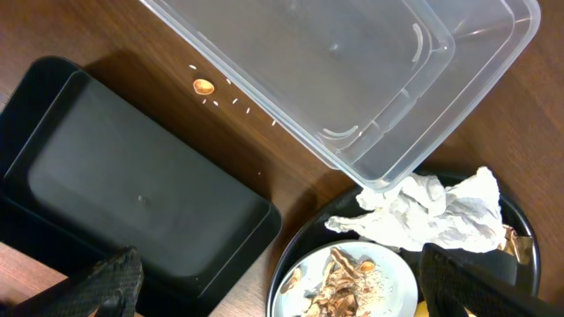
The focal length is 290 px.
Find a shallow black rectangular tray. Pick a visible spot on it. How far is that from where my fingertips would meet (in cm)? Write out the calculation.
Where the fingertips would meet: pixel (280, 260), depth ≈ 9.5 cm
Shallow black rectangular tray: pixel (132, 194), depth ≈ 31.6 cm
Ahead = object depth - fingertip depth = 31.6 - 9.5 = 22.1 cm
Right of the fingertips ≈ -16.7 cm
Down from the fingertips ≈ 0.5 cm
Total distance = √(ahead² + right² + down²) = √(22.1² + (-16.7)² + 0.5²) = 27.7 cm
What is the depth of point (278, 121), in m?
0.307
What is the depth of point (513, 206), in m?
0.350
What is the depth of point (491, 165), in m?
0.355
